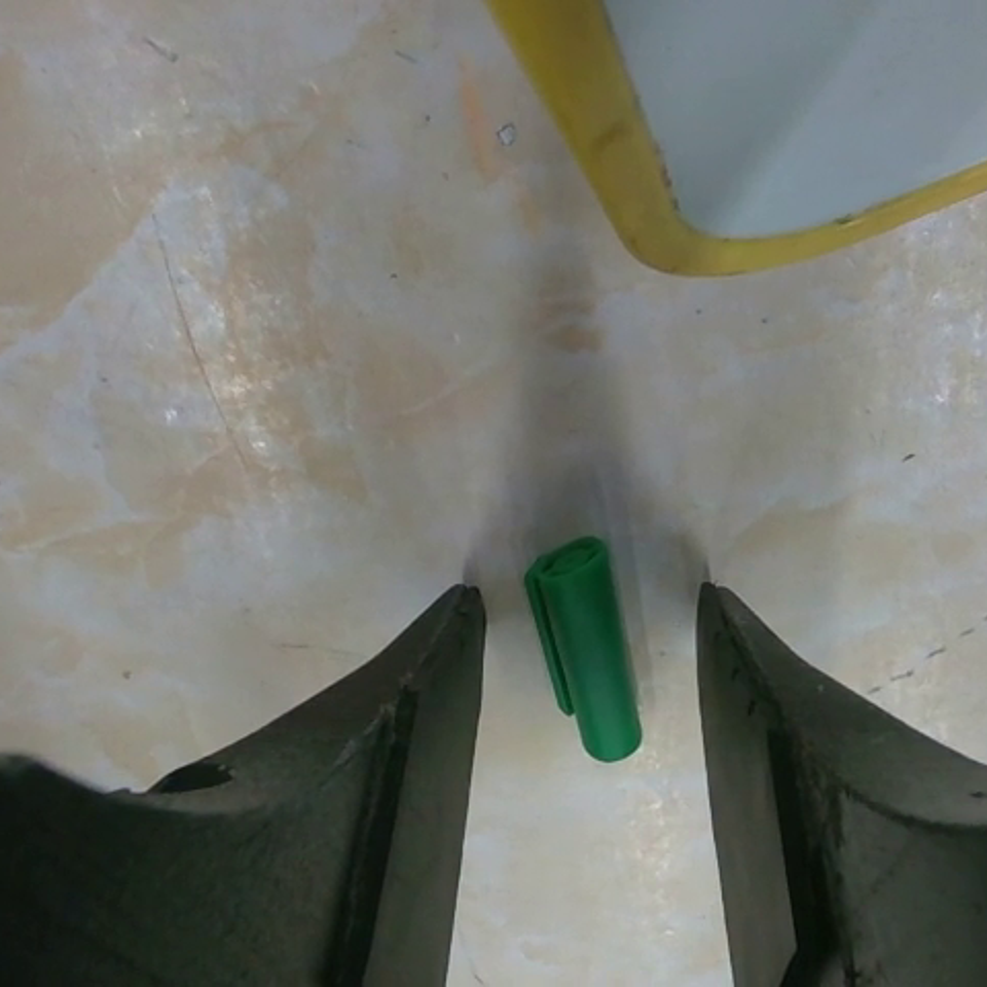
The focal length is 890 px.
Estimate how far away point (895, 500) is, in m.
0.14
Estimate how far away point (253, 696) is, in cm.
16.2
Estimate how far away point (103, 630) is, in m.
0.15
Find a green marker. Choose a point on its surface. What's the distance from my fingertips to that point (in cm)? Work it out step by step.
Where the fingertips would meet: pixel (588, 609), depth ≈ 14.9 cm
Green marker: pixel (570, 587), depth ≈ 14.1 cm
Ahead = object depth − fingertip depth = 14.1 − 14.9 = -0.8 cm
Right of the fingertips ≈ -0.3 cm
Down from the fingertips ≈ -0.4 cm
Total distance = √(ahead² + right² + down²) = √((-0.8)² + (-0.3)² + (-0.4)²) = 0.9 cm
